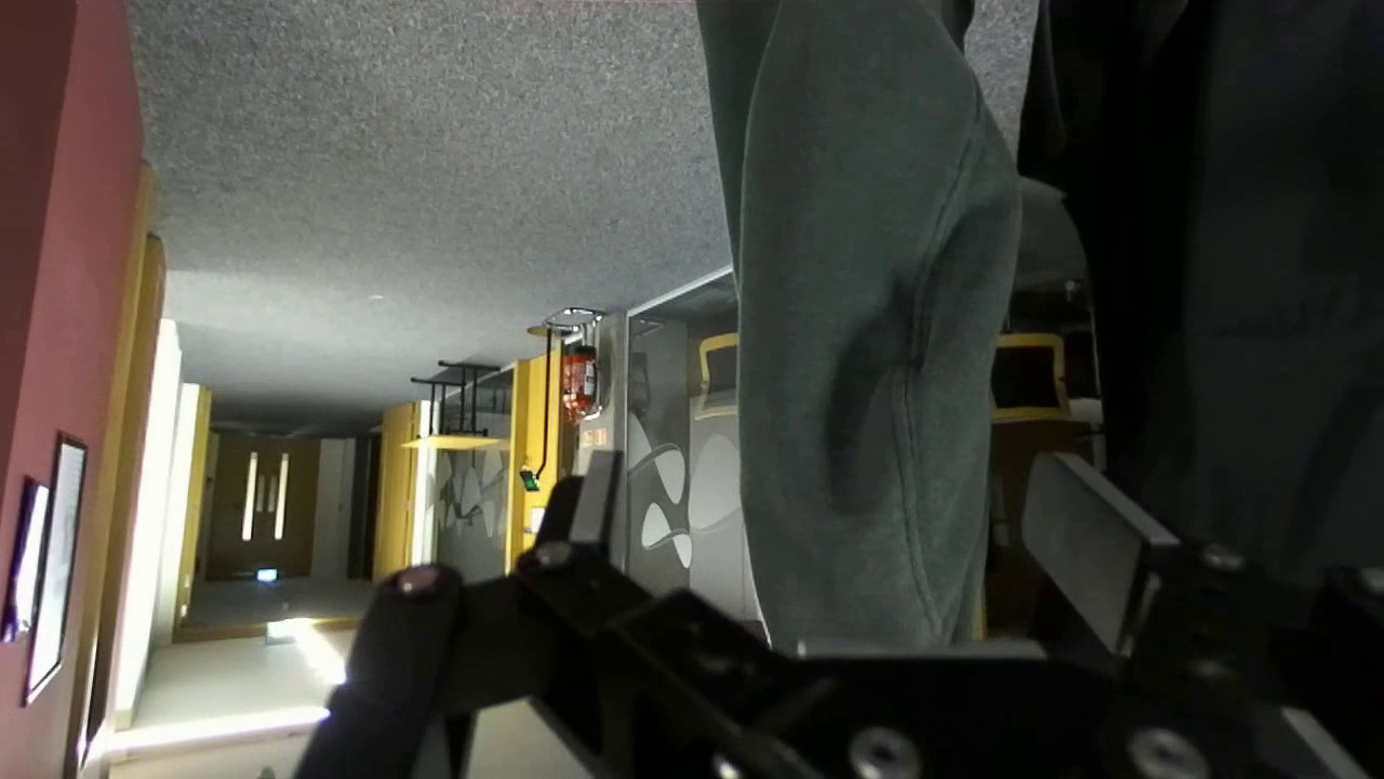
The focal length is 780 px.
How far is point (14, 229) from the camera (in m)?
1.525
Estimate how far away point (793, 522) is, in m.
0.255
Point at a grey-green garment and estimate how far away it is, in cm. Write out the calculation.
Pixel: (867, 163)
Edges: (740, 331), (1005, 307)
Size in the image = √((1005 - 740)² + (331 - 307)²) = 266 px
True size ≈ 8.8 cm
Distance from the camera = focal length · true size / size in the image = 780 · 8.8 / 266 = 25.8 cm
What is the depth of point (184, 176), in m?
3.123
